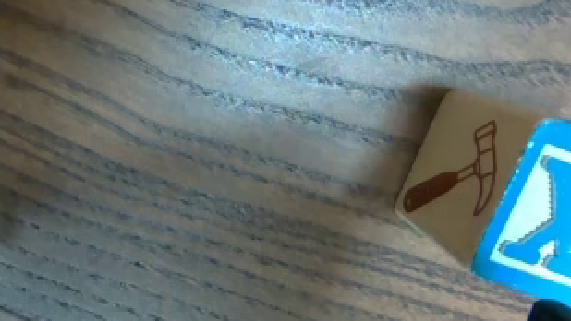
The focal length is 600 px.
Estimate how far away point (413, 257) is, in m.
0.139
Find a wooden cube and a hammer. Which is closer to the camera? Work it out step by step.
Wooden cube: pixel (529, 194), depth: about 10.5 cm
Hammer: pixel (424, 194), depth: about 12.6 cm
Comparison: 10.5 < 12.6
Closer: wooden cube
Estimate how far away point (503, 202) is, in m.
0.104
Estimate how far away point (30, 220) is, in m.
0.126
